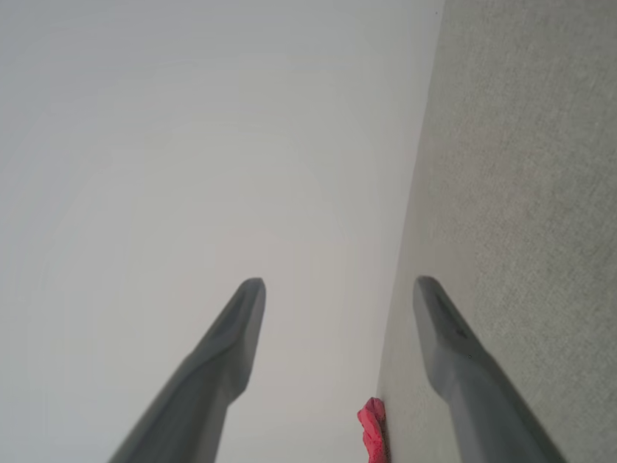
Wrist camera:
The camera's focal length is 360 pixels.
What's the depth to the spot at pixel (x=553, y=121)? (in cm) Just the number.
17.1
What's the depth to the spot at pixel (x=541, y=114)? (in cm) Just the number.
18.1
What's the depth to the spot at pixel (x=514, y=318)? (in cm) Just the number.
20.5
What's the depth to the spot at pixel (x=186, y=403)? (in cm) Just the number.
7.3
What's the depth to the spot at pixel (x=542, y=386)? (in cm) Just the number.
18.3
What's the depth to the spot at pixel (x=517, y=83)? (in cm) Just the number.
20.3
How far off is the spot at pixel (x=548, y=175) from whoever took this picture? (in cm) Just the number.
17.6
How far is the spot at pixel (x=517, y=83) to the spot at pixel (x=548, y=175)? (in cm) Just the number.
6.5
